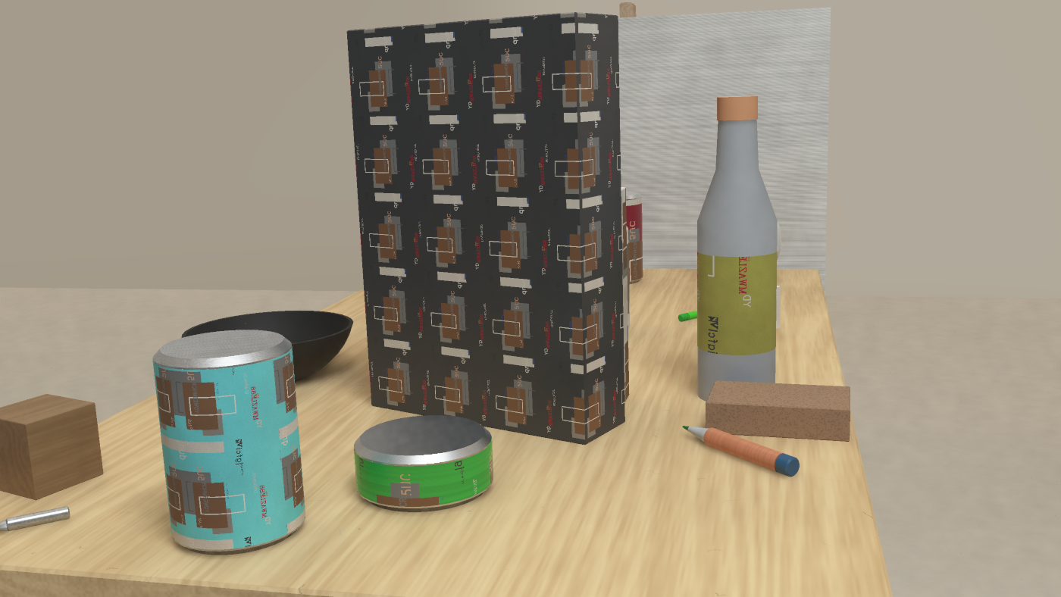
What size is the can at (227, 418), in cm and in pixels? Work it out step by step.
Real size ≈ 12.3 cm
Opposite edges: (220, 331), (240, 553)
Size in the image = sqrt((240 - 220)^2 + (553 - 331)^2) = 223 px
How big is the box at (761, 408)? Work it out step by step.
Real size ≈ 9.7 cm
Opposite edges: (705, 405), (850, 414)
Size in the image = sqrt((850 - 705)^2 + (414 - 405)^2) = 145 px
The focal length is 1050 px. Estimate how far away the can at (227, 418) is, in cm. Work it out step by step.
Depth = focal length * real size / size in the image = 1050 * 12.3 / 223 = 57.9 cm
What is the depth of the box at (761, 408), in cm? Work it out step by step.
Depth = focal length * real size / size in the image = 1050 * 9.7 / 145 = 70.2 cm
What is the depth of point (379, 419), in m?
0.798
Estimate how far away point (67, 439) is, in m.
0.674
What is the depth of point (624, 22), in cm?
140.4
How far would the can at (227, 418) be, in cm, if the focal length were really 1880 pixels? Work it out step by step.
Depth = focal length * real size / size in the image = 1880 * 12.3 / 223 = 103.7 cm
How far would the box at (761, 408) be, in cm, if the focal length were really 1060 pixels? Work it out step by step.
Depth = focal length * real size / size in the image = 1060 * 9.7 / 145 = 70.9 cm
